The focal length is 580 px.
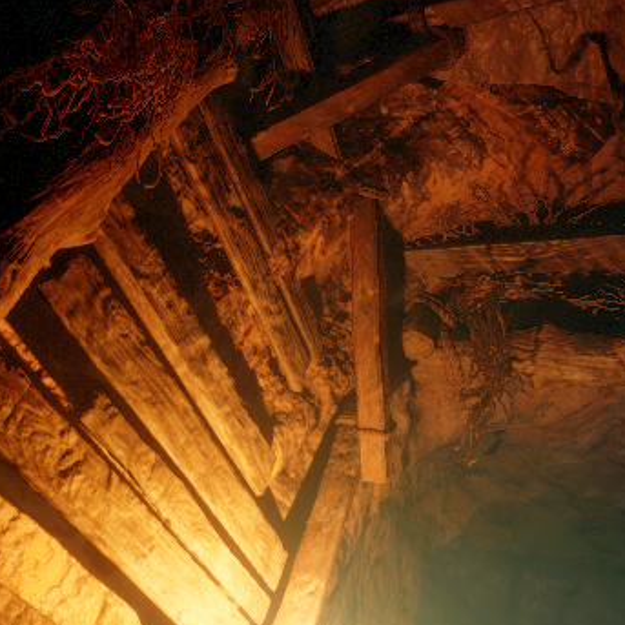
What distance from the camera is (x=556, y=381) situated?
4154 millimetres

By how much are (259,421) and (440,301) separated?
5.65 ft

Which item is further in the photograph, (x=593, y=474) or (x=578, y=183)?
(x=593, y=474)

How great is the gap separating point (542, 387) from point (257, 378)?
6.46 ft

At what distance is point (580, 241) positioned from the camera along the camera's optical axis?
395cm

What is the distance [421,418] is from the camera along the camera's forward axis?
5239 millimetres

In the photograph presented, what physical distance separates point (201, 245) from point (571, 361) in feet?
8.42

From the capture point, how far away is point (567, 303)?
14.2 feet

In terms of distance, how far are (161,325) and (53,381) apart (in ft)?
1.69

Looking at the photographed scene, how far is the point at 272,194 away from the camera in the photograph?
3424 millimetres

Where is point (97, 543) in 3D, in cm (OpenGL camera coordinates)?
(-81, -87, -208)

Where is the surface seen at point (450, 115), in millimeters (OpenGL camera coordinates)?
(793, 1172, -3644)

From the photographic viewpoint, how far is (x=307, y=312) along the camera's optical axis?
3749 mm

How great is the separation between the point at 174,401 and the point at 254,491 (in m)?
0.96

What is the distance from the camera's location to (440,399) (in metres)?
5.26

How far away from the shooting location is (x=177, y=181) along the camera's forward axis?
2.97 meters

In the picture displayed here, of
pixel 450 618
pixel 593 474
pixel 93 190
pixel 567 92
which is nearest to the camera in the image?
pixel 93 190

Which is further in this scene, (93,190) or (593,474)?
(593,474)

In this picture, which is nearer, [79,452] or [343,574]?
[79,452]

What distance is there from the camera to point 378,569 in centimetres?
579

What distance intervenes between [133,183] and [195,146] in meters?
0.35

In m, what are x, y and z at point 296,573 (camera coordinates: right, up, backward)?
(-0.11, -1.47, -3.30)

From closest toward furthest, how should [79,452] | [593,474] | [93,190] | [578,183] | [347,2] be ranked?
[93,190] → [79,452] → [347,2] → [578,183] → [593,474]
